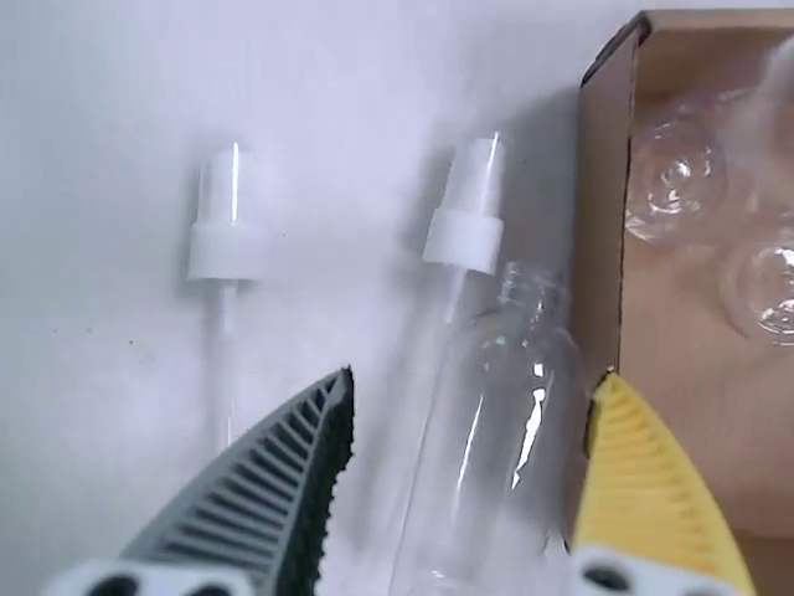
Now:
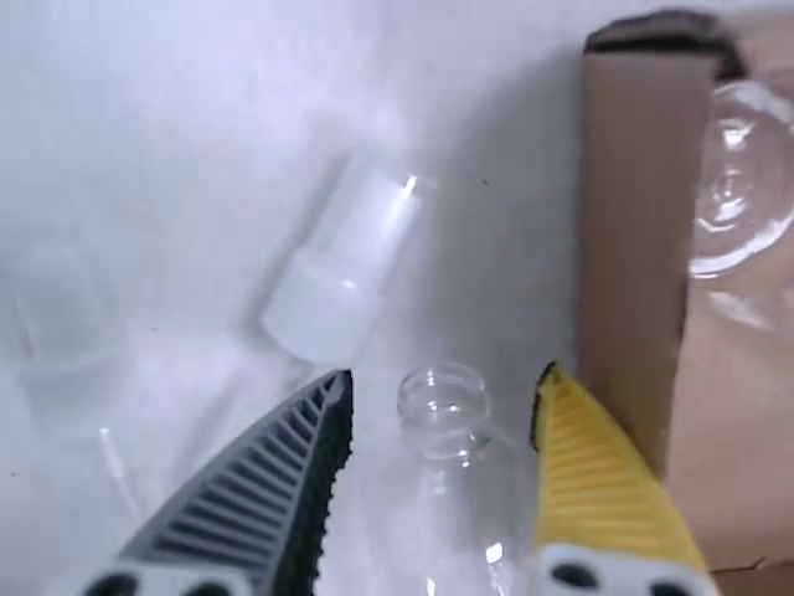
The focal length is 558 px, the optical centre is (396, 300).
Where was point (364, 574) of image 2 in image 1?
[381, 502]
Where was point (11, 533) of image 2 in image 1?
[101, 415]
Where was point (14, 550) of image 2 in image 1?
[95, 433]
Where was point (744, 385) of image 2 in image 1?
[695, 360]
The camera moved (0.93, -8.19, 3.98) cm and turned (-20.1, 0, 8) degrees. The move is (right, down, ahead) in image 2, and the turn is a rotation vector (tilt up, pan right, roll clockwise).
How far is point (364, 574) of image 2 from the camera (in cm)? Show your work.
Match in image 1: (381, 502)
Lens distortion: small
Without the rotation = (381, 502) rotated by (20.1, 0, -8) degrees = (395, 299)
Disparity in y = 299 − 574 = -275 px
Pixels from centre = 299 − 300 = -1 px
Depth = (focal length × move down − pixels from centre × move ahead) ÷ disparity = (558 × (-8.19) − (-1) × 3.98) ÷ (-275) = (-4570.02 − (-3.98)) ÷ (-275) = -4566.04 ÷ (-275) = 16.6 cm
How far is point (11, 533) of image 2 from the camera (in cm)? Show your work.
Match in image 1: (101, 415)
Lens distortion: small
Without the rotation = (101, 415) rotated by (20.1, 0, -8) degrees = (112, 257)
Disparity in y = 257 − 533 = -276 px
Pixels from centre = 257 − 300 = -43 px
Depth = (focal length × move down − pixels from centre × move ahead) ÷ disparity = (558 × (-8.19) − (-43) × 3.98) ÷ (-276) = (-4570.02 − (-171.14)) ÷ (-276) = -4398.88 ÷ (-276) = 15.9 cm
